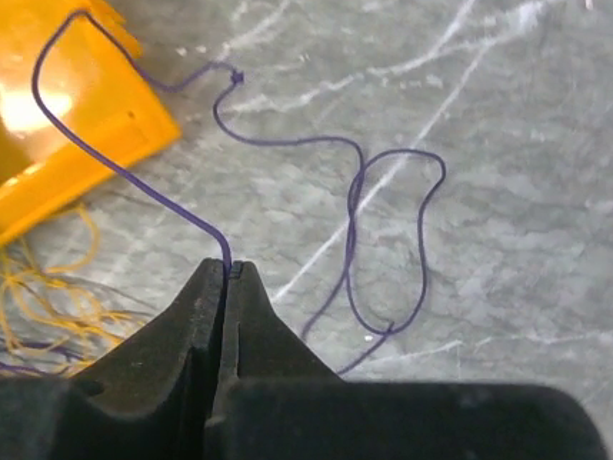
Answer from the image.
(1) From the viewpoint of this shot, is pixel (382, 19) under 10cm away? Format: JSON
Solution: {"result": false}
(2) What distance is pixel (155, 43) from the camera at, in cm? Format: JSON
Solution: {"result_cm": 32}
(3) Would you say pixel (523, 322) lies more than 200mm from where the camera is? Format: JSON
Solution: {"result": true}
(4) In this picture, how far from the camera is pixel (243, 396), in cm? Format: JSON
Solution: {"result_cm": 3}
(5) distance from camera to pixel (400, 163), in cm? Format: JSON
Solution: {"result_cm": 32}
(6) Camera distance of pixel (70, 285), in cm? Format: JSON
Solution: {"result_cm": 33}
